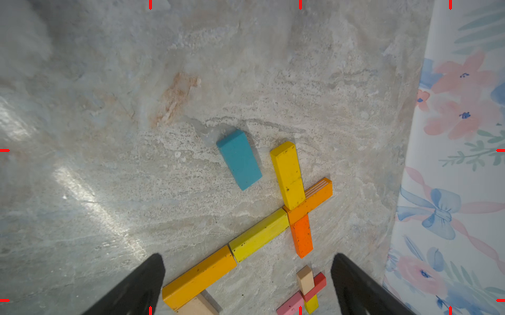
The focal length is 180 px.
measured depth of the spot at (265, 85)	0.19 m
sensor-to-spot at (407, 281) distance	0.61 m
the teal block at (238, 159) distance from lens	0.18 m
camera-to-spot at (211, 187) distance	0.20 m
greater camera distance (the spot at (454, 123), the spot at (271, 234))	the spot at (454, 123)
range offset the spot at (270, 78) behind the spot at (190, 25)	0.04 m
